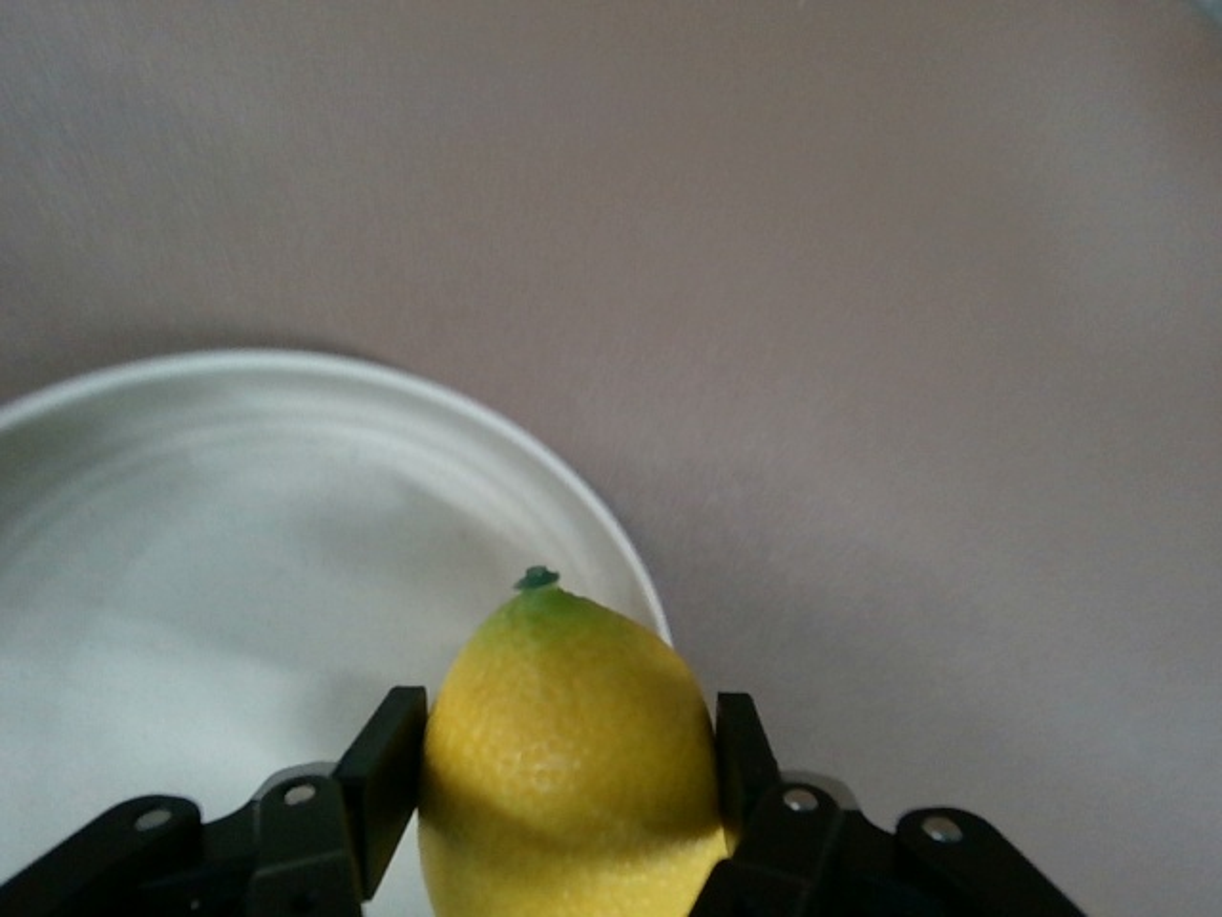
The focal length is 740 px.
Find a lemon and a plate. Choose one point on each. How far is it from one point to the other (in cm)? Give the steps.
Lemon: pixel (569, 772), depth ~ 12.2 cm
Plate: pixel (252, 539), depth ~ 17.8 cm
Gap in the image plane ~ 8.7 cm
Depth gap = 17.8 - 12.2 = 5.6 cm
Straight-line distance = sqrt(gap in the image plane**2 + depth gap**2) = sqrt(8.7**2 + 5.6**2) = 10.3 cm
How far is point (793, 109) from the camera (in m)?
0.209
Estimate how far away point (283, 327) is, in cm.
18.0
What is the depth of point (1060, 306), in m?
0.245
